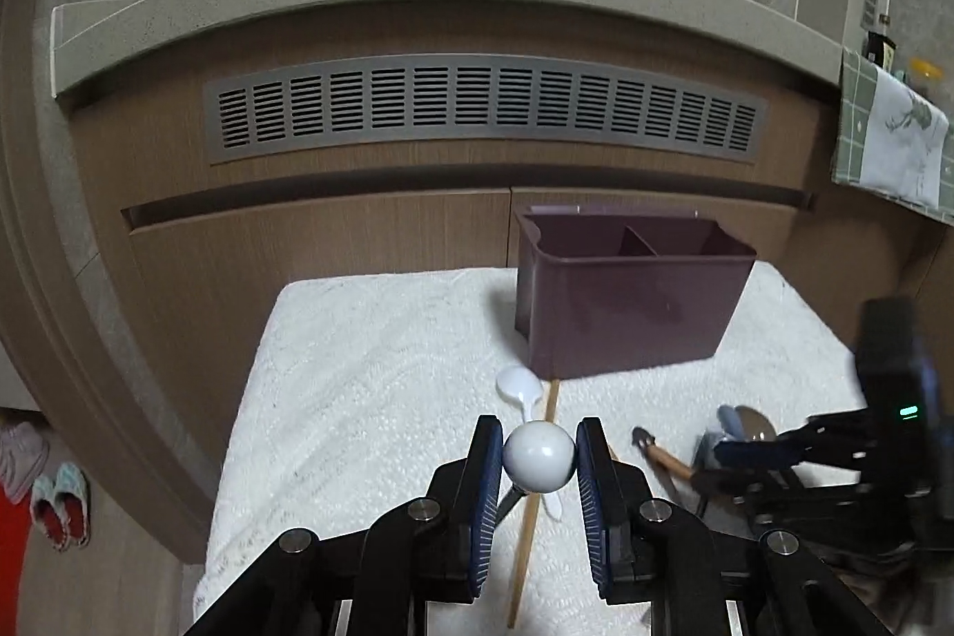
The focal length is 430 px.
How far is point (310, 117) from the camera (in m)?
0.309
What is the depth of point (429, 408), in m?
0.292
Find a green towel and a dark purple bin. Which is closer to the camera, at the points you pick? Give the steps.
Green towel: pixel (859, 72), depth ≈ 35.3 cm
Dark purple bin: pixel (613, 288), depth ≈ 28.5 cm
Compare the depths: 28.5 < 35.3
Closer to the camera: dark purple bin
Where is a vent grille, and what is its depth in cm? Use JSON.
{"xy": [433, 94], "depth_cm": 32.9}
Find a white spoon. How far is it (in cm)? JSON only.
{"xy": [518, 381], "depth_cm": 32.1}
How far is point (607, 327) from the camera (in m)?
0.307
